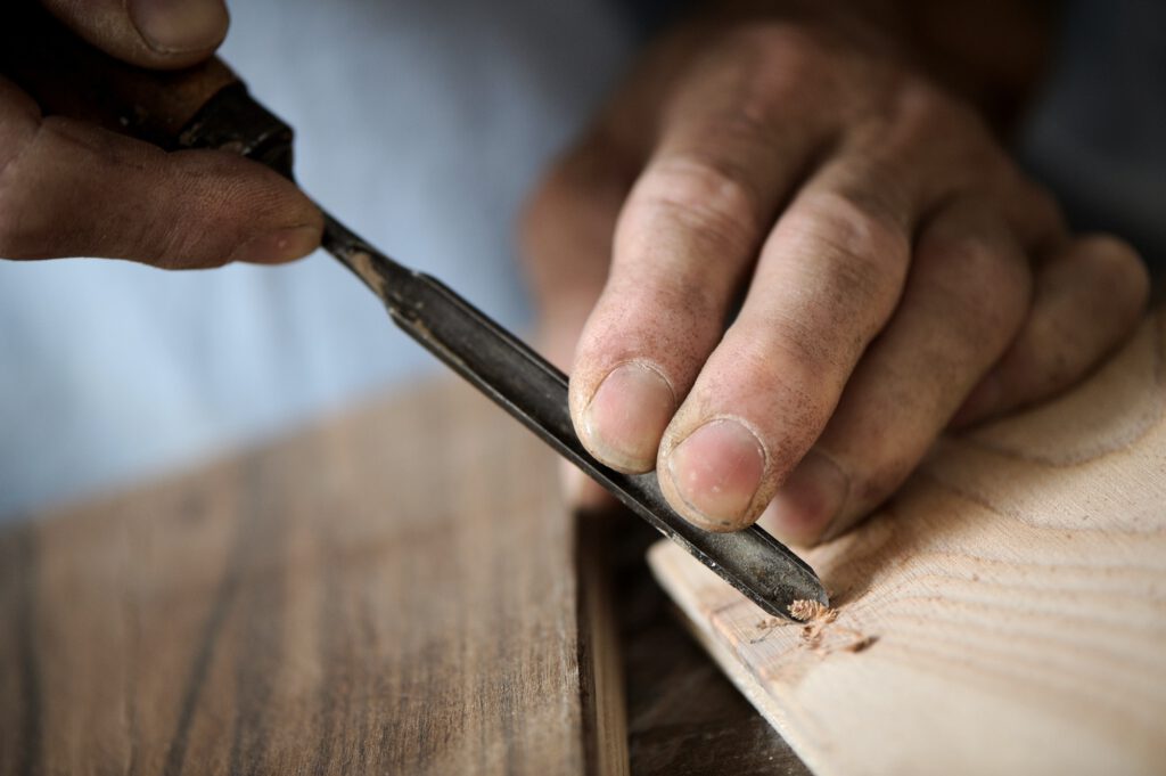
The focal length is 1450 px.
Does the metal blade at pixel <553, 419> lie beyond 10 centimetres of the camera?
Yes.
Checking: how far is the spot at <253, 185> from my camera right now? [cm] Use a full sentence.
Measured from the camera, the spot at <253, 185> is 21.2 centimetres away.
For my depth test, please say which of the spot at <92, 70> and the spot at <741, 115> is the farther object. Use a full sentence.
Of the spot at <92, 70> and the spot at <741, 115>, the one farther from the camera is the spot at <741, 115>.
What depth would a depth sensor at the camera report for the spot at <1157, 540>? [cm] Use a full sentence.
Measured from the camera, the spot at <1157, 540> is 18.5 centimetres away.
